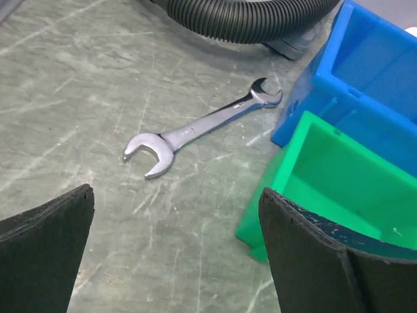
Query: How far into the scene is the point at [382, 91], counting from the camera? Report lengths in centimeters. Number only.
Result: 38.1
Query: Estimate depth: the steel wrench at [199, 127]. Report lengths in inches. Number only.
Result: 12.2
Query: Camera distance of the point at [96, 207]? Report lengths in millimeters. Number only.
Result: 242
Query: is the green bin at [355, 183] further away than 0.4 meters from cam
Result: No.
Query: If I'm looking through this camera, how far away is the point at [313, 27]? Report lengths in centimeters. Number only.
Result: 39.8
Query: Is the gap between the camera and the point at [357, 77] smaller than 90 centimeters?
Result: Yes.
